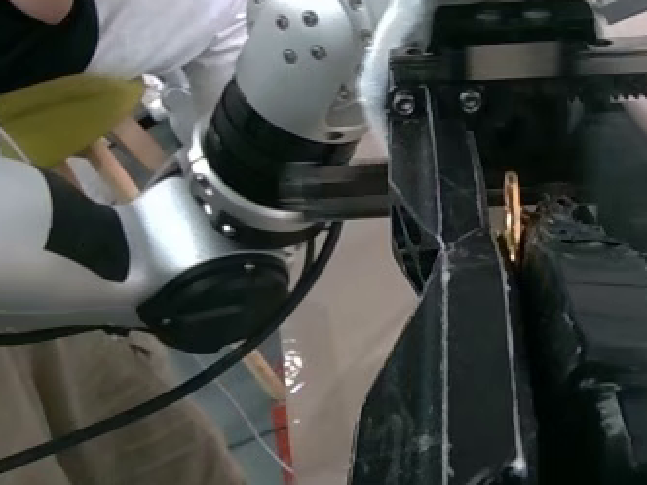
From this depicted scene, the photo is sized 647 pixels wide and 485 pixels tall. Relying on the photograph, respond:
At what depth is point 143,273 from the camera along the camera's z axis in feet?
1.105

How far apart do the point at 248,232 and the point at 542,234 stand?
256 millimetres

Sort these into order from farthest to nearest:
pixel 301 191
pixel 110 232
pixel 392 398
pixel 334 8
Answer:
1. pixel 110 232
2. pixel 334 8
3. pixel 301 191
4. pixel 392 398

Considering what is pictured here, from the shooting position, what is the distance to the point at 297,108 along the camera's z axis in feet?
0.935

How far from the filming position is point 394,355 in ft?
0.232

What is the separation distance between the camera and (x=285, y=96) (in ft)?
0.929

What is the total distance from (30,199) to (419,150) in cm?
20.5

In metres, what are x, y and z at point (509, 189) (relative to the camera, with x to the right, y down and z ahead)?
(0.027, -0.008, 0.111)

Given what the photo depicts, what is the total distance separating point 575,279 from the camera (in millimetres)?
73

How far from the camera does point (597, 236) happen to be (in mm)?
84

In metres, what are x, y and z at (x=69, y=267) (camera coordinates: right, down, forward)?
(-0.098, 0.009, 0.316)

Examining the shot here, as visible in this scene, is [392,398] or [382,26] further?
[382,26]

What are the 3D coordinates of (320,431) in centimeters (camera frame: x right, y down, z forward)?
(-0.1, 9.9, 41.8)

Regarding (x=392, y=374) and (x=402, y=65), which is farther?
(x=402, y=65)

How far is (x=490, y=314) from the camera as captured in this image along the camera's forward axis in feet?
0.229

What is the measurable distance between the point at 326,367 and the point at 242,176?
18.1cm

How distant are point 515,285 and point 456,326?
14mm

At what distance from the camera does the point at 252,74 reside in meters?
0.289

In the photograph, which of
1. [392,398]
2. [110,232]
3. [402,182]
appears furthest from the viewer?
[110,232]

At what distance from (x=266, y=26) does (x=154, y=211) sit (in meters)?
0.108

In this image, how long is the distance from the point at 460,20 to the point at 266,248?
7.80 inches

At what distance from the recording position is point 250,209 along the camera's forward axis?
12.78 inches

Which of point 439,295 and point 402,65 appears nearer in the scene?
point 439,295
